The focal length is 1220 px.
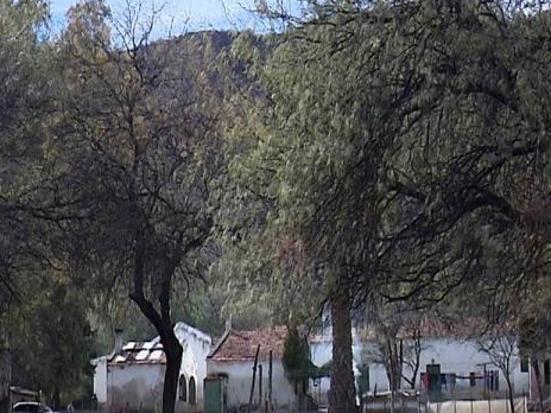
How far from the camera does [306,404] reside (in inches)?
2317

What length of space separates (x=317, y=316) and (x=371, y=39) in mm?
4740

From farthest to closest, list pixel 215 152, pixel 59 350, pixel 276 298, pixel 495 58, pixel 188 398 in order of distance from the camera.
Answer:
1. pixel 188 398
2. pixel 59 350
3. pixel 215 152
4. pixel 276 298
5. pixel 495 58

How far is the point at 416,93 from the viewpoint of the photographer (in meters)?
14.8

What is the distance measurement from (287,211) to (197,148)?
10202mm

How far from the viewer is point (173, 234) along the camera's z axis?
2609 centimetres

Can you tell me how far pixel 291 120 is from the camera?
15.5 metres

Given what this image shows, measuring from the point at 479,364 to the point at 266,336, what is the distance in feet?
37.2

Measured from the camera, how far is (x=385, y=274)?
16.3m

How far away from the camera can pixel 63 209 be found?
23125 millimetres

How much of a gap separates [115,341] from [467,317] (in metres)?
55.1

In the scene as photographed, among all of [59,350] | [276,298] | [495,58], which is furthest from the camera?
[59,350]

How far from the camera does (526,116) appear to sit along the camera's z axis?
14.3 meters

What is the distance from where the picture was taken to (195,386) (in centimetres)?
6897

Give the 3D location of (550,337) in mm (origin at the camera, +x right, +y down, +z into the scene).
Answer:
(8068, 3861, 36615)

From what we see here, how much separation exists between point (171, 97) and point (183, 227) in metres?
3.06

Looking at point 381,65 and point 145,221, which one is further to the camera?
point 145,221

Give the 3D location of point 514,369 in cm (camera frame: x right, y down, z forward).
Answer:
(1292, 884, 6726)

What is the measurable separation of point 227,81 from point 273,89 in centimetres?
556

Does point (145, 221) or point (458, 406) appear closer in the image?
point (145, 221)

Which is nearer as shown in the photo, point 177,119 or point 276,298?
point 276,298

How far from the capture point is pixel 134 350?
68422mm

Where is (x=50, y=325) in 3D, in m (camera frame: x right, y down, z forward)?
(-6.80, 3.61, 36.65)
